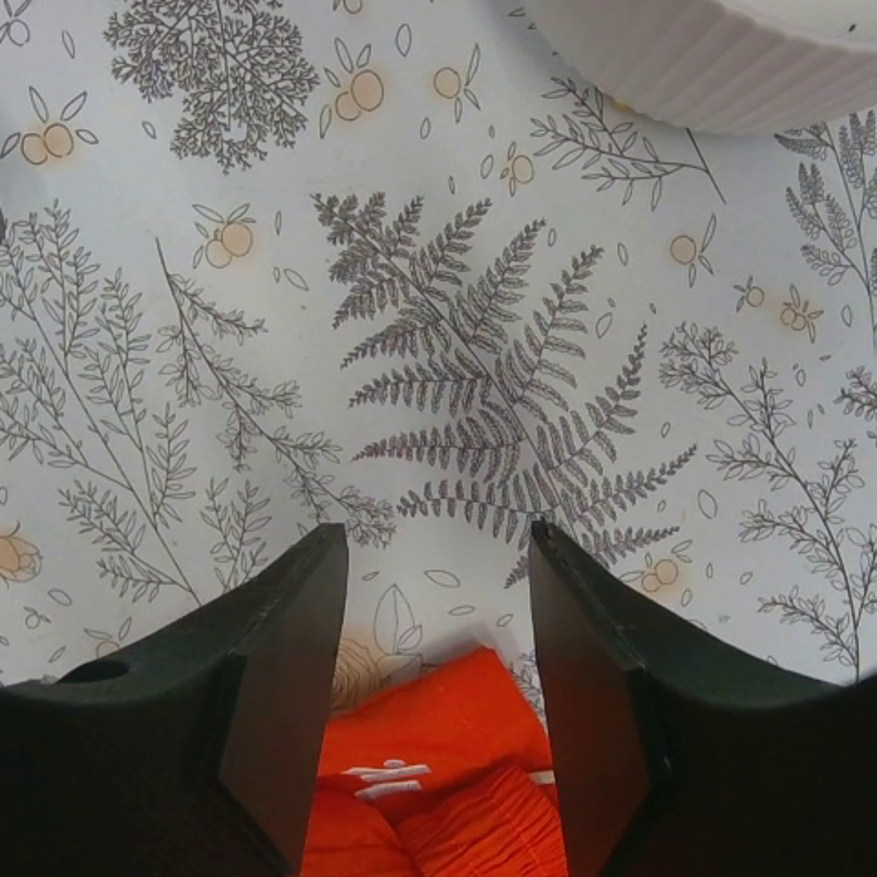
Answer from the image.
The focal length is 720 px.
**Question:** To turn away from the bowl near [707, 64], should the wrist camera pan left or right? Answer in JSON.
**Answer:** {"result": "left"}

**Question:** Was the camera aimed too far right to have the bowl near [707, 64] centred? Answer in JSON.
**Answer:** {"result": "no"}

